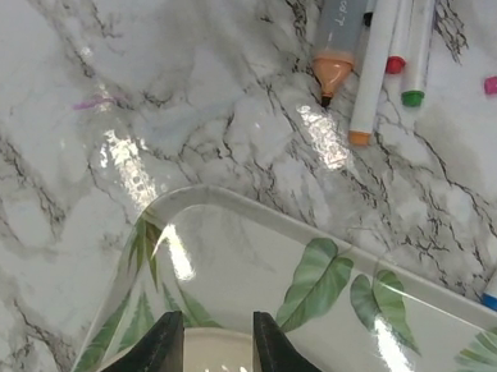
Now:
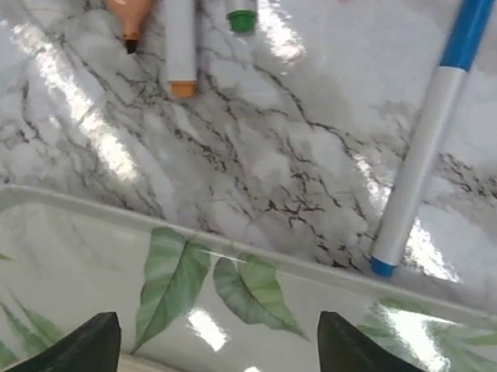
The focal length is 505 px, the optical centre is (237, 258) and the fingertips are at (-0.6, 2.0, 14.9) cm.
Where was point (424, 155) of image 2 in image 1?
out of view
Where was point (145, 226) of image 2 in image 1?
[305, 238]
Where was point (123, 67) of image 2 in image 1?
[312, 116]
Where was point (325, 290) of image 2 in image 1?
[441, 316]
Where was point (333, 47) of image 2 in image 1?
[477, 129]
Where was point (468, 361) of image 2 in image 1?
out of view
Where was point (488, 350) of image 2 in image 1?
out of view
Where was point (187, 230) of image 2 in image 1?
[345, 244]
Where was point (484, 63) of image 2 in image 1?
out of view
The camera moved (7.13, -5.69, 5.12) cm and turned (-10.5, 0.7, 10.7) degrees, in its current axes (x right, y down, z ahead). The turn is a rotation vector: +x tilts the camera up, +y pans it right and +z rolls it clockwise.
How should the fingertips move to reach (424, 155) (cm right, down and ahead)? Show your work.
Match in image 1: out of view, so can't triangulate
Estimated depth ≈ 21.6 cm
Right of the camera = (x - centre x) * depth / focal length = (424 - 237) * 21.6 / 505 = 8.0 cm
Down from the camera = (y - centre y) * depth / focal length = (155 - 258) * 21.6 / 505 = -4.4 cm
From the fingertips = (right, down, depth) - fingertips = (8.0, -4.4, 21.6) - (-0.6, 2.0, 14.9) = (8.6, -6.4, 6.7) cm
Would the fingertips close on that exact spot? no
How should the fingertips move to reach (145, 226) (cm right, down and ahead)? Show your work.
Match in image 1: (305, 238)
Lens distortion: small
Without the rotation = (305, 238) rotated by (10.5, -0.7, -10.7) degrees = (287, 132)
Disparity in x = 287 - 145 = 142 px
Pixels from centre = 287 - 237 = 50 px
Depth = (focal length * move right - pixels from centre * move ahead) / disparity = (505 * 7.13 - 50 * 5.12) / 142 = (3600.65 - 256) / 142 = 3344.65 / 142 = 23.6 cm
Right of the camera = (x - centre x) * depth / focal length = (145 - 237) * 23.6 / 505 = -4.3 cm
Down from the camera = (y - centre y) * depth / focal length = (226 - 258) * 23.6 / 505 = -1.5 cm
From the fingertips = (right, down, depth) - fingertips = (-4.3, -1.5, 23.6) - (-0.6, 2.0, 14.9) = (-3.7, -3.5, 8.7) cm
Would the fingertips close on that exact spot? no
